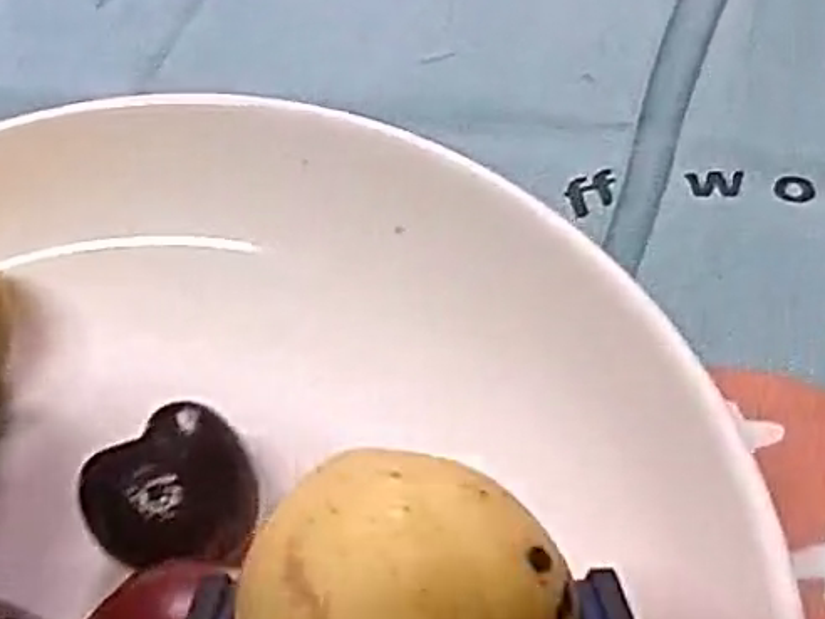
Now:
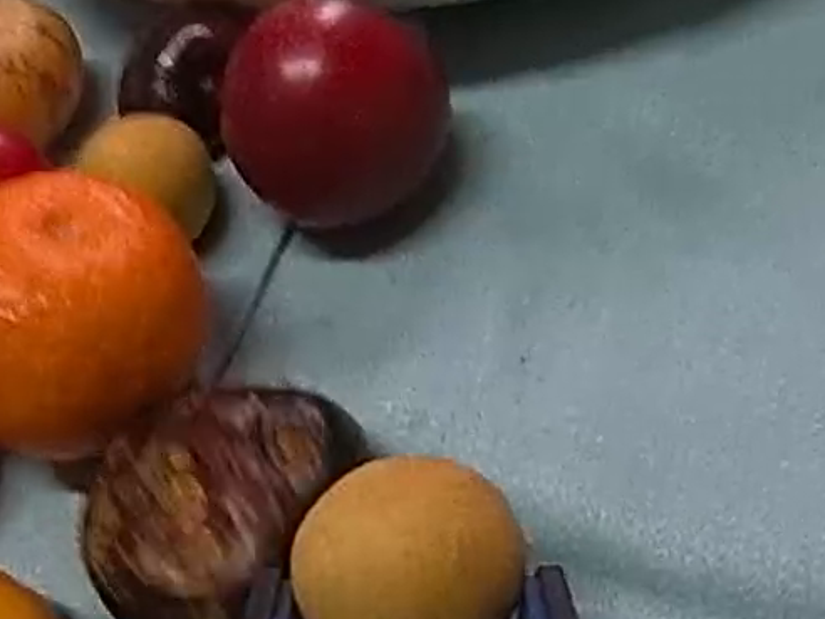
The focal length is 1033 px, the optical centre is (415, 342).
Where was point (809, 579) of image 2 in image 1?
out of view
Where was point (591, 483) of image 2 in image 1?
out of view
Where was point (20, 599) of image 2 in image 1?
out of view
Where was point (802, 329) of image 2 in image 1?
out of view
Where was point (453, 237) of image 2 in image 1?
out of view
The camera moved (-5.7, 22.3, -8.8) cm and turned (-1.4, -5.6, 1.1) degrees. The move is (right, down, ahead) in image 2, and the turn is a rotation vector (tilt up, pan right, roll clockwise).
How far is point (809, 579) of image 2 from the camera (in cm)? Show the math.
Same point in image 1: out of view, so can't triangulate
Depth by eye ≈ 13.2 cm
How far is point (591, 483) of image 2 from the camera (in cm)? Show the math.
Same point in image 1: out of view, so can't triangulate
Depth by eye ≈ 14.9 cm
